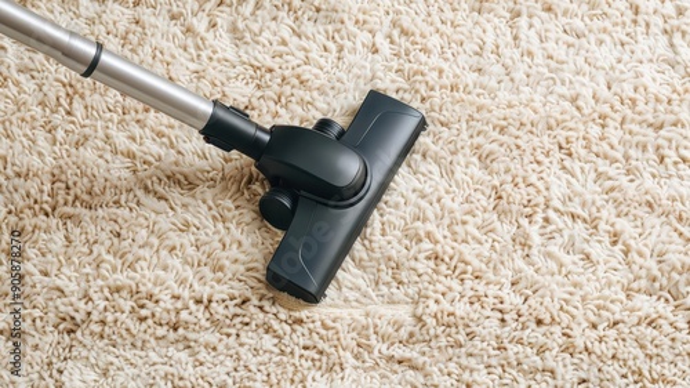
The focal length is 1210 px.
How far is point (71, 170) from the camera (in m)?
1.528
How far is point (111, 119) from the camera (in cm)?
154.9
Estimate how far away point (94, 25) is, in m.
1.596
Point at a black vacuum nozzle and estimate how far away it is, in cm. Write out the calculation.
Position in the image: (320, 182)
Edges: (268, 282), (376, 91)
Span in pixels = sqrt((376 - 268)^2 + (282 - 91)^2) = 219 px
True span ≈ 26.0 cm
Distance from the camera = focal length * true span / span in pixels = 1210 * 26.0 / 219 = 143.7 cm
